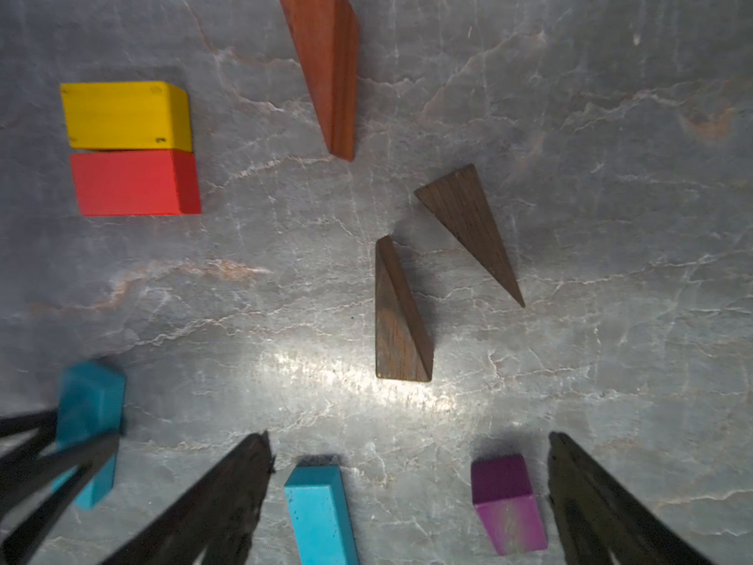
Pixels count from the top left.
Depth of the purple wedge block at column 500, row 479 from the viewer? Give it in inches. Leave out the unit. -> 6.5
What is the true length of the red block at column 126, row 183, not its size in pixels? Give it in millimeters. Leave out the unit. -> 61
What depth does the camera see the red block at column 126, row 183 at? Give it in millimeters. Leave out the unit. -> 162
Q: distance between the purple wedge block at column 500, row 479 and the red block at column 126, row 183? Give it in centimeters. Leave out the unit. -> 23.9
